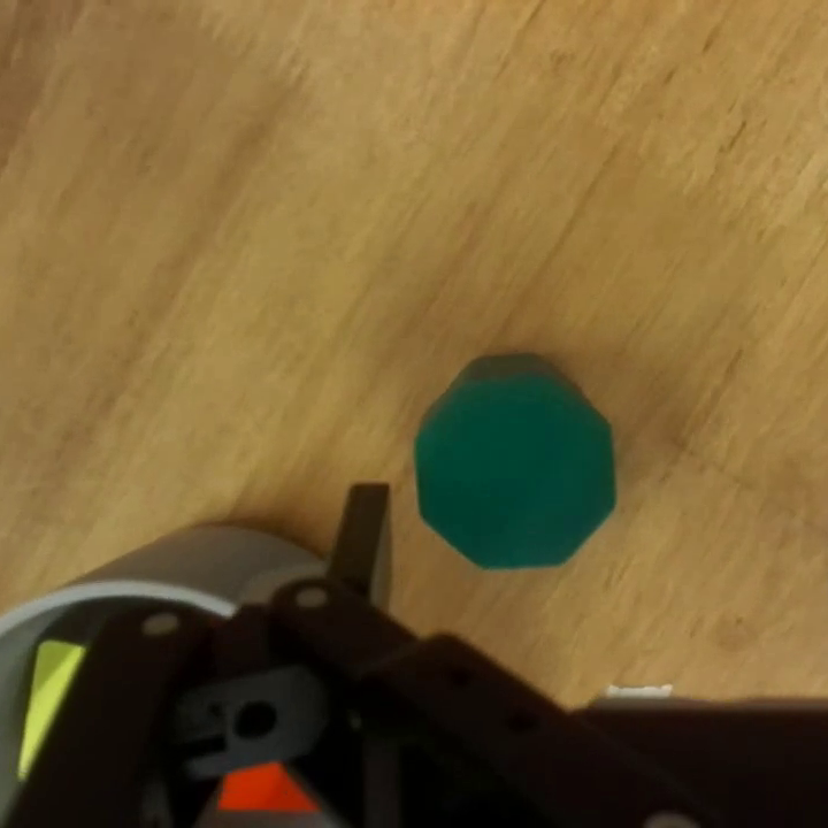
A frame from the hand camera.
If the green block at (514, 472) stays put, which way does the pot at (200, 557) go to reach it, right or left?
Answer:
right
Is the green block at (514, 472) less broad than 20 millimeters? Reply YES or NO.
Answer:
NO
